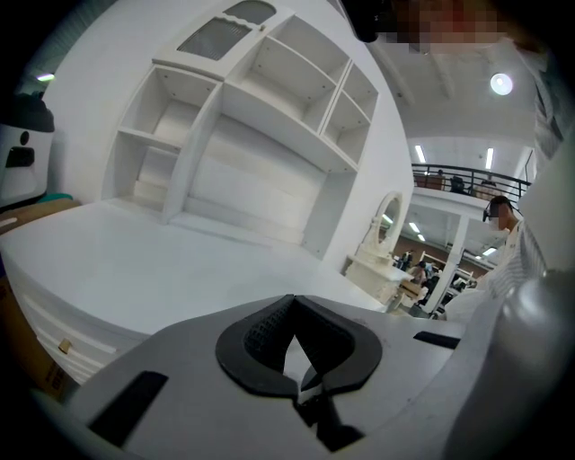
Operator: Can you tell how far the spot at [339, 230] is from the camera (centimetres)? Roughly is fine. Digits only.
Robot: 69
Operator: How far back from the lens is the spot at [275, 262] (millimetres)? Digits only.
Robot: 449
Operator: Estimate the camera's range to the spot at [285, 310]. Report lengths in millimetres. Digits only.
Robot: 93
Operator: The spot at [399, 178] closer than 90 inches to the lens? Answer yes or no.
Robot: yes
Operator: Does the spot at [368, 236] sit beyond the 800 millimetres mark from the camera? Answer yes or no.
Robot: yes
